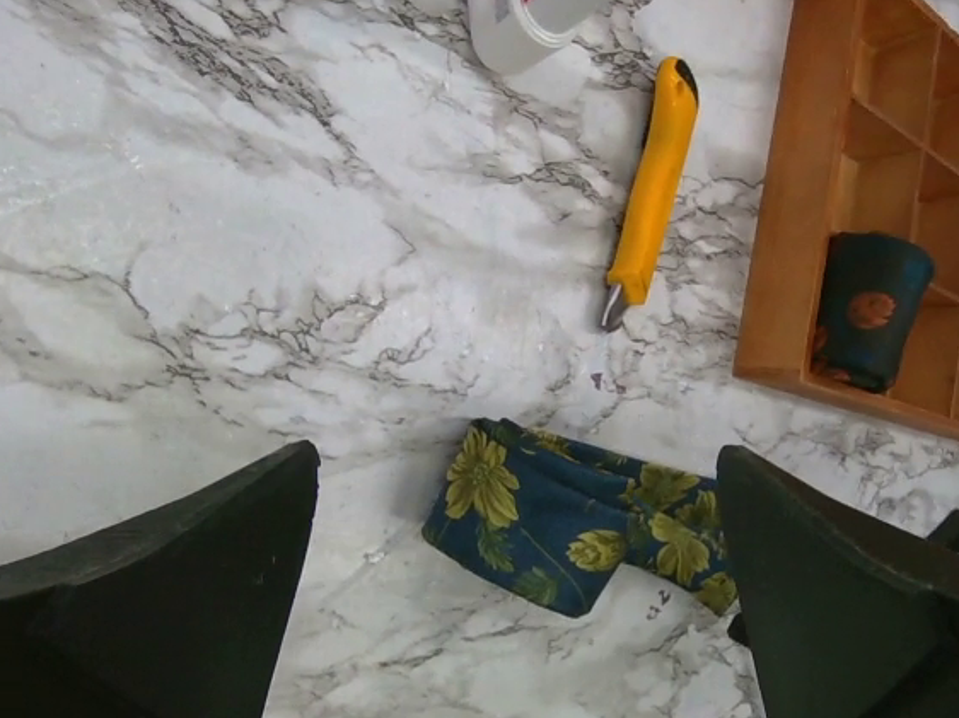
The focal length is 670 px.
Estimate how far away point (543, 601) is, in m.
0.264
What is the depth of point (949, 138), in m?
0.487
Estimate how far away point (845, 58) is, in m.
0.384
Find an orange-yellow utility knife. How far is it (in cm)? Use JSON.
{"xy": [674, 103], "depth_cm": 34.2}
